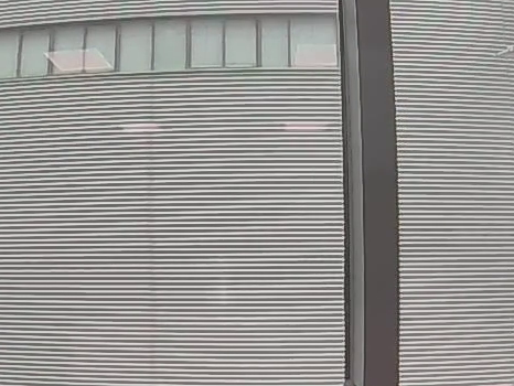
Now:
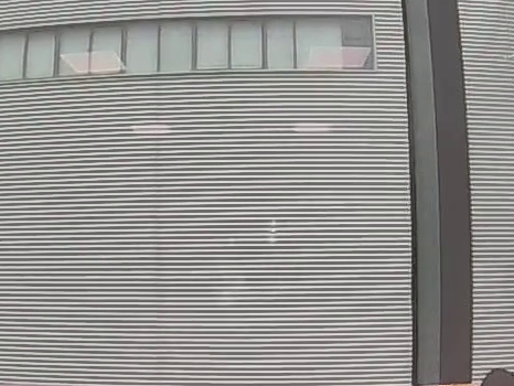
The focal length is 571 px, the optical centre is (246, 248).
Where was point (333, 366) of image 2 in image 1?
[262, 371]
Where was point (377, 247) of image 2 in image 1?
[308, 249]
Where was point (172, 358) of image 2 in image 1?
[98, 360]
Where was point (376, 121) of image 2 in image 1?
[309, 118]
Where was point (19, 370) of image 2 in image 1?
out of view
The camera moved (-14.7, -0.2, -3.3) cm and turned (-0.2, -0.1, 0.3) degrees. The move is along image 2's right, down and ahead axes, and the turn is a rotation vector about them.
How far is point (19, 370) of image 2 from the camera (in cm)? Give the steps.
Same point in image 1: out of view, so can't triangulate
Depth: about 118.9 cm
